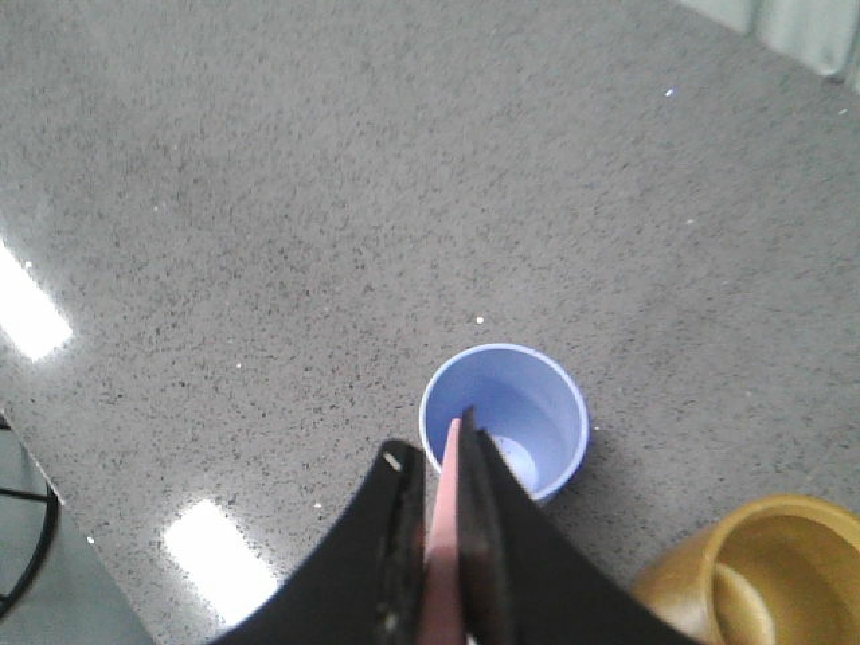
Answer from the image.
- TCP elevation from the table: 287 millimeters.
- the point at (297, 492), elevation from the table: 0 millimeters.
